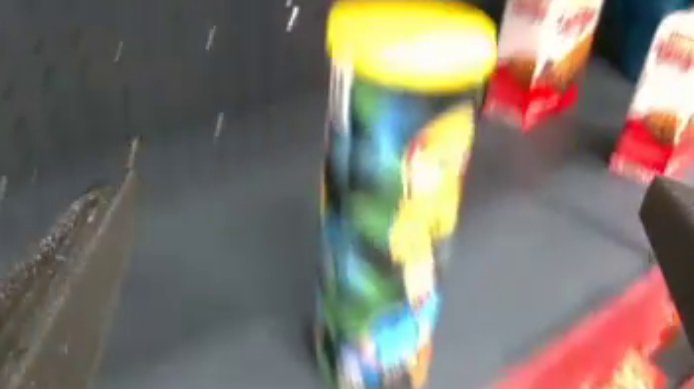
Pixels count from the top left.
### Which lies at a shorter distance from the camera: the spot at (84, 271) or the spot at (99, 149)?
the spot at (84, 271)

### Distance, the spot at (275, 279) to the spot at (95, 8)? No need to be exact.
approx. 19 cm

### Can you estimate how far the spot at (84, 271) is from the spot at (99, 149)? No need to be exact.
approx. 35 cm

